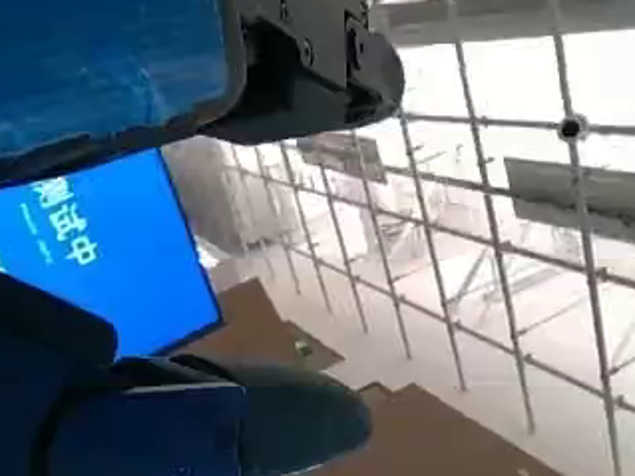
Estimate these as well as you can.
**Question:** Give me the range from the camera to point <106, 297>. Use centimetres.
**Answer:** 113.1

**Question:** I'd like the distance from the camera to point <130, 220>. Use centimetres.
**Answer:** 113.4

**Question:** depth from camera for point <580, 447>
Use centimetres.
**Answer:** 354.4

**Question:** Quick one: depth of point <588, 441> (centimetres)?
**Answer:** 353.7

**Question:** Could you estimate how far point <142, 337> is from the camera (centimetres)?
**Answer:** 117.3

